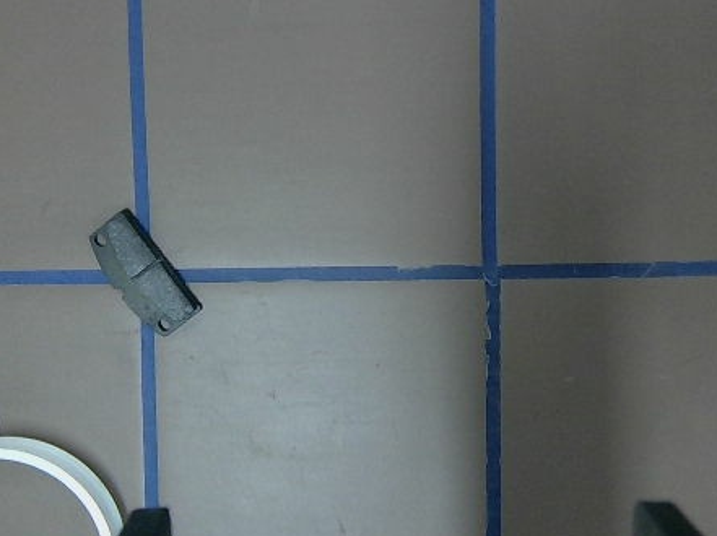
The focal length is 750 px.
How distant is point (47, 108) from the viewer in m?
0.519

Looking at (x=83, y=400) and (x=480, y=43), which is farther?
(x=83, y=400)

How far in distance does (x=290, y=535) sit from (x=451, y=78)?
1.101 ft

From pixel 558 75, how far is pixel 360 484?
1.016 ft

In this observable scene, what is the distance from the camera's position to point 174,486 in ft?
1.759

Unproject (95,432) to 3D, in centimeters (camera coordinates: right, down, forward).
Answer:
(-18.8, 11.8, 53.6)

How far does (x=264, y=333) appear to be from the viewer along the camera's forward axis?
0.524m

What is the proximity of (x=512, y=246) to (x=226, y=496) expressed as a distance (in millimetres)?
266

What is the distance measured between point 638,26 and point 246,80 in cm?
26.2

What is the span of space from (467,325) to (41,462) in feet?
1.008

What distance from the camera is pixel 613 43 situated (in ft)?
1.632

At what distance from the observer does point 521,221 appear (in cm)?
51.0

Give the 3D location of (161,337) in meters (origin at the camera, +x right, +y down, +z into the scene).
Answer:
(-0.138, 0.049, 0.528)

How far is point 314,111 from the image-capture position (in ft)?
1.675

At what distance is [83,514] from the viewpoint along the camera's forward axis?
1.773 feet

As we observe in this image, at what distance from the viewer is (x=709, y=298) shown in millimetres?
507

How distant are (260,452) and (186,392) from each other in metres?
0.067

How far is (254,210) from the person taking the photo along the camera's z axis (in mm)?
518

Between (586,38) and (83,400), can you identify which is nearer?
(586,38)

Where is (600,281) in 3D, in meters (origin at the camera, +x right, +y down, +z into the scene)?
(0.162, 0.009, 0.510)
